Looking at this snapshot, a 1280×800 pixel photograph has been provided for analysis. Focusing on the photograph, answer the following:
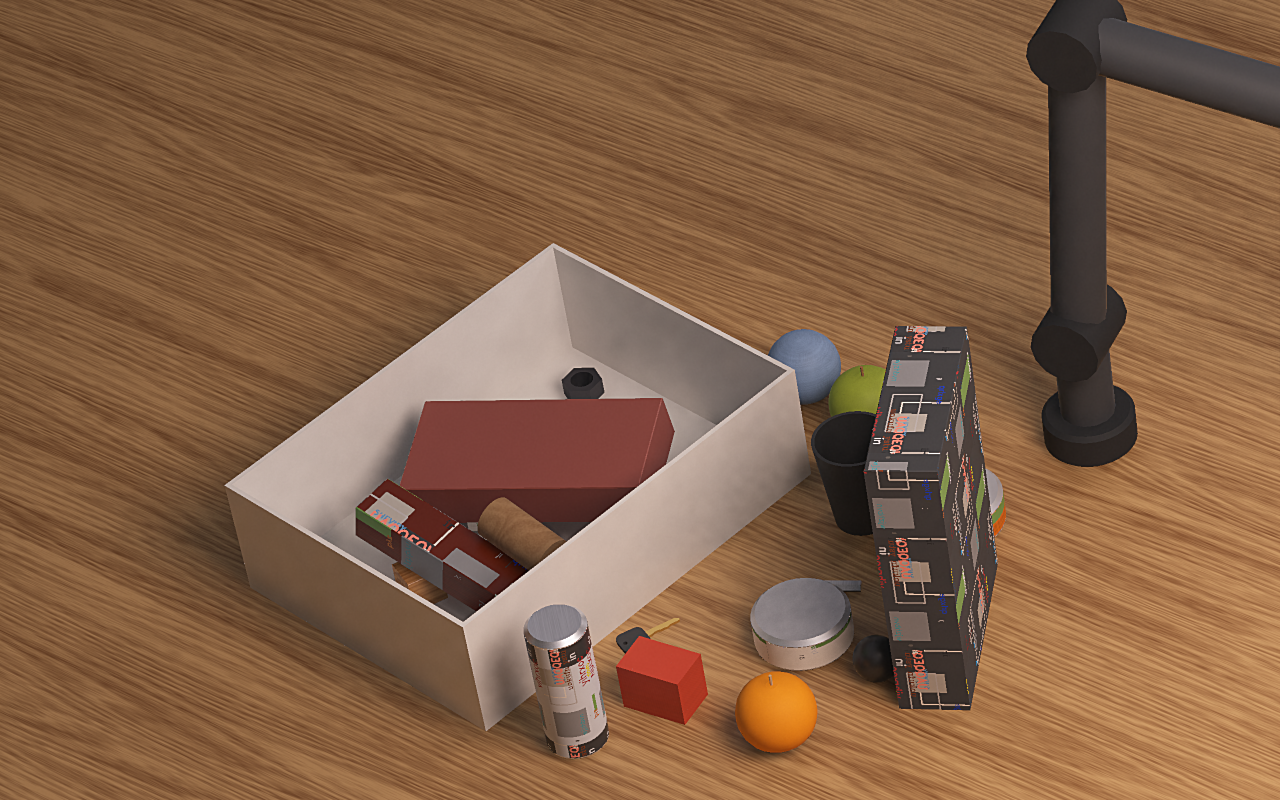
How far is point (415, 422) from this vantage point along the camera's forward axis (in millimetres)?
4738

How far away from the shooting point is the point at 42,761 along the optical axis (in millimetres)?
4539

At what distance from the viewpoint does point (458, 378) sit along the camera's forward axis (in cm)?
475.7

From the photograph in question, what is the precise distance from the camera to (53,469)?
15.851 feet

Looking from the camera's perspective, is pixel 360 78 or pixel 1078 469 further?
pixel 360 78

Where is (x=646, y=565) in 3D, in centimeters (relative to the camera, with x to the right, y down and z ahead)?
(0.6, 14.1, 456.2)

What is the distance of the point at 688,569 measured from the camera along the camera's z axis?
15.116 ft

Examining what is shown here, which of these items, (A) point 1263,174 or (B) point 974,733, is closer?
(B) point 974,733

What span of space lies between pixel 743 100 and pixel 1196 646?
2.942ft

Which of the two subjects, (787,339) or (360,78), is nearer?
(787,339)

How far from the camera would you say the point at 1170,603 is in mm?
4493

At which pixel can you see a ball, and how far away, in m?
(873, 658), 4.443 m

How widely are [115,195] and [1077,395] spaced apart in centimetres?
104.3

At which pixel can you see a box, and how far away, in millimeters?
(931,517), 4292 millimeters

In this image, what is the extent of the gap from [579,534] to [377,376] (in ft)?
0.97

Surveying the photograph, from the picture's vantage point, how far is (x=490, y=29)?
5.25 m

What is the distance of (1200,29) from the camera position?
5090 millimetres

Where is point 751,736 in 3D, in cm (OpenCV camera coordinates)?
(9.2, 27.6, 439.6)

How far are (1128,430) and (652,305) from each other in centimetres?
43.4
